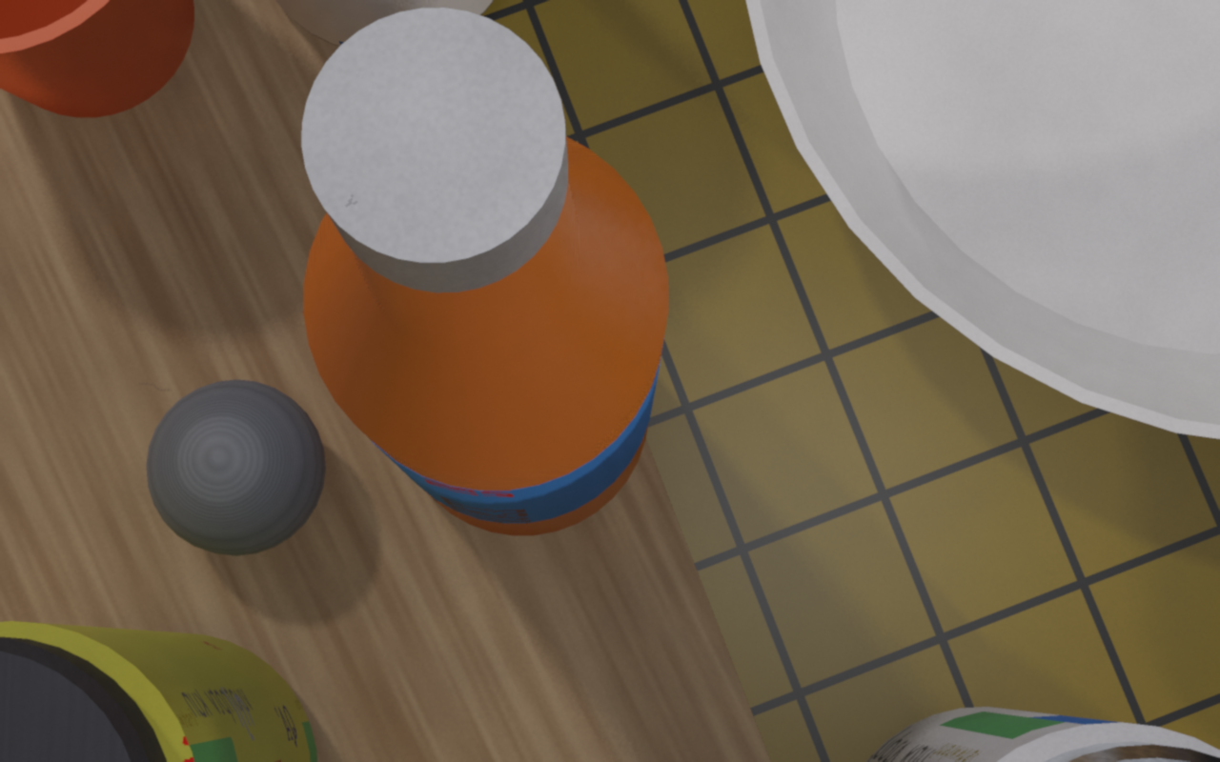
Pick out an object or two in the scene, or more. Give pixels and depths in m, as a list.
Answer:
- bottle [477, 274]: 0.215 m

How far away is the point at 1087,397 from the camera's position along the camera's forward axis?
39.2cm

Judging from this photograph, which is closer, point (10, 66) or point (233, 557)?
point (10, 66)

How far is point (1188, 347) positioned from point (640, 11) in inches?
6.11

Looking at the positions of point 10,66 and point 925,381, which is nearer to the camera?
point 10,66

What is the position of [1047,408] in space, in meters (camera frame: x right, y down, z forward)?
(0.104, 0.006, 0.437)

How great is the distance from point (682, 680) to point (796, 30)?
0.502ft

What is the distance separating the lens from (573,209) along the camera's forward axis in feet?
0.808

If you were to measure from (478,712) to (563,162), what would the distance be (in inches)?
9.44

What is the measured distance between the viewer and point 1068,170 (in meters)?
0.441

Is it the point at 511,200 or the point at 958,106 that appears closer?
the point at 511,200

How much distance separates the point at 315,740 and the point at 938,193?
19.6 cm

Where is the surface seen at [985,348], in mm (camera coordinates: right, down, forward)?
(81, -7, 393)

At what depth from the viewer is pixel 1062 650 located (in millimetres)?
428

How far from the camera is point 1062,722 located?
0.324m

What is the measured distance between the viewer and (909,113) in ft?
1.455

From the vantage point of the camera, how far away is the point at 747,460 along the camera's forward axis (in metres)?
0.435

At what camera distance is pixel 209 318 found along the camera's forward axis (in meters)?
0.440
